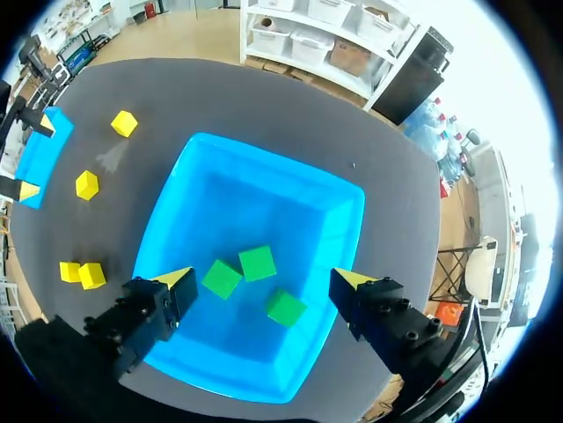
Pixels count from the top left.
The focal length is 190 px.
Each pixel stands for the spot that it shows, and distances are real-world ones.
[INFO] the point at (151,164)–the point at (398,90) distance: 1498mm
[INFO] the point at (421,173) or the point at (151,164) in front: the point at (151,164)
[INFO] the point at (361,105) camera range: 1220mm
